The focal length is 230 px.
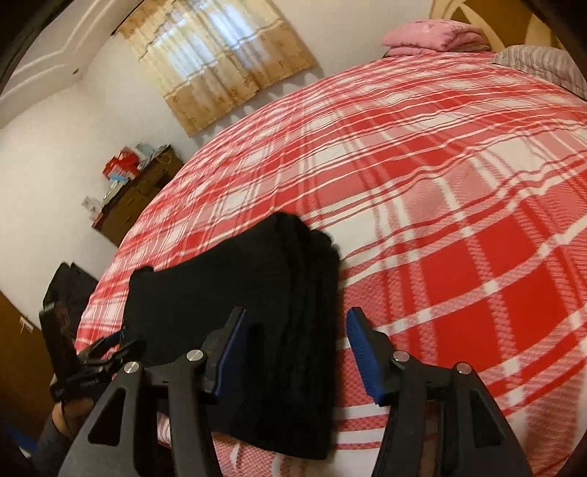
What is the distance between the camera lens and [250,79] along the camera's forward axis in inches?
63.52

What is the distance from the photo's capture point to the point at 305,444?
0.274 ft

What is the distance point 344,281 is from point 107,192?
269.3 centimetres

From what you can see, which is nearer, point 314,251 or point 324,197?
point 314,251

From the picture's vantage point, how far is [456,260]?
0.334 ft

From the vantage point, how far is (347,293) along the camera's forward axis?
0.446 feet

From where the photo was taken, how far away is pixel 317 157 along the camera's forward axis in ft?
0.974

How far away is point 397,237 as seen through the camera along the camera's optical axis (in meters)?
0.138

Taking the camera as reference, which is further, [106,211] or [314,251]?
[106,211]

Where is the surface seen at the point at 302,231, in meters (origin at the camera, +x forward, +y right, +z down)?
(0.165, 0.005, -0.016)

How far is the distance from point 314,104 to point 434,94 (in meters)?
0.365

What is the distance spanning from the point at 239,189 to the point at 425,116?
32.2 cm

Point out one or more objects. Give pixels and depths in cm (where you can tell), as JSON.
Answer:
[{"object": "wooden dresser", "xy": [139, 198], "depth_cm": 168.2}, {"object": "black bag", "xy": [70, 290]}, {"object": "pants", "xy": [257, 279]}]

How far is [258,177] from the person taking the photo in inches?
13.97

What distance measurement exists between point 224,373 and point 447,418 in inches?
3.16

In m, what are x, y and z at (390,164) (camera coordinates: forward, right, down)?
(0.196, 0.094, -0.086)

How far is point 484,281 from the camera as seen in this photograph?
8.3 cm

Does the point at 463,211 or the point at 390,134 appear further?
the point at 390,134
